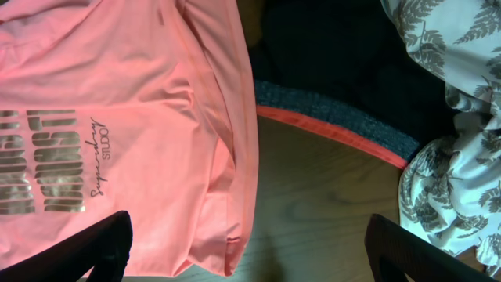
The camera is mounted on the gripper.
Suppose a fan blew on the dark garment at (337, 47) from the side that faces away from the centre of the picture. Which way would it get pushed, right or left?
left
Pushing the white fabric at (453, 70) rightward: does that bring it nearer the image centre?
no
